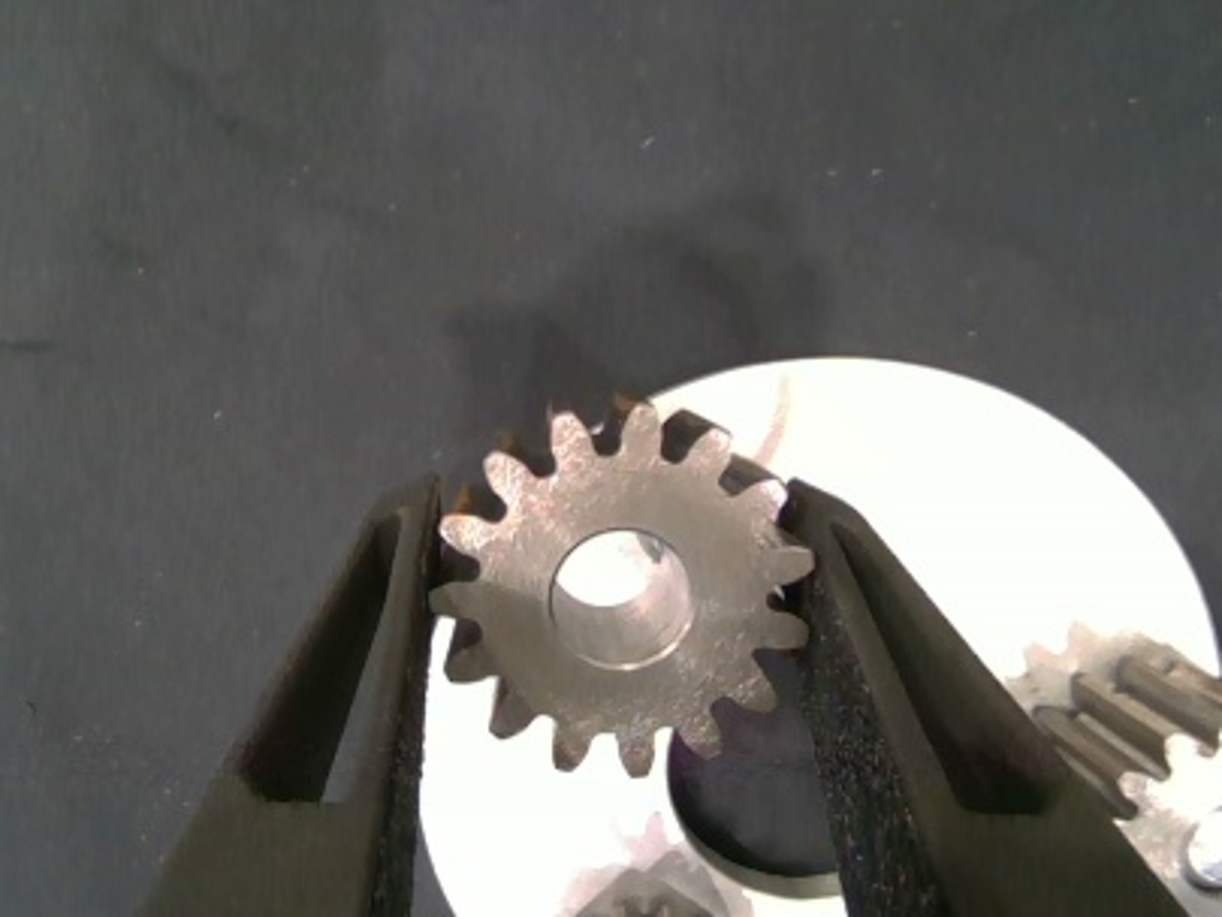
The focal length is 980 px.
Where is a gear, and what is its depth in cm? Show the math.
Pixel: (617, 662)
Edge pixels: (608, 732), (637, 401)
Apparent size = sqrt((637 - 608)^2 + (732 - 401)^2) = 332 px
Physical size ≈ 3.8 cm
Depth = focal length * physical size / apparent size = 980 * 3.8 / 332 = 11.2 cm
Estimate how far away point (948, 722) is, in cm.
8.9
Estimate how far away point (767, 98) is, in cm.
15.6
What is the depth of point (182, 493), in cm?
17.0
